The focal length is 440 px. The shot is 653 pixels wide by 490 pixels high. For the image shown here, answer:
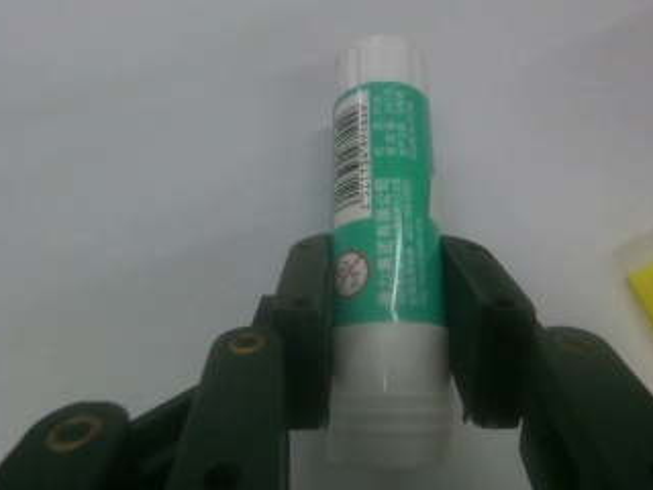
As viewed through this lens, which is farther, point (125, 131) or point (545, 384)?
point (125, 131)

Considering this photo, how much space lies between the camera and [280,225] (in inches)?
4.99

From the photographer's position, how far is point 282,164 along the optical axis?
133 millimetres

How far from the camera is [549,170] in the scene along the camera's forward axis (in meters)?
0.139

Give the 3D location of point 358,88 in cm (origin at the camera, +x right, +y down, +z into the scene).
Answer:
(0.7, -3.4, 9.7)

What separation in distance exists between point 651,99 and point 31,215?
7.96 inches

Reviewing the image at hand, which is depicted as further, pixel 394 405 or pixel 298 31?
pixel 298 31

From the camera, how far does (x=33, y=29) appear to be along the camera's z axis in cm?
14.1

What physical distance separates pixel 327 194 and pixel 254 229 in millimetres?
24

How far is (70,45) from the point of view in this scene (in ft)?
0.459

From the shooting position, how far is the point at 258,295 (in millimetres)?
120

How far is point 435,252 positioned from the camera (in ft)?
0.290

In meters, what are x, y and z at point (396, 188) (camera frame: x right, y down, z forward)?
(0.014, -0.011, 0.086)

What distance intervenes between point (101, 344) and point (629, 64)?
0.194 metres

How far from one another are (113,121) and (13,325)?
0.204 ft

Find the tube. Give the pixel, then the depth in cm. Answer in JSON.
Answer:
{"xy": [386, 235], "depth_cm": 8.5}

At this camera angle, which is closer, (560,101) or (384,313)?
(384,313)

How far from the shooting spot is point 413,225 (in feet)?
0.281
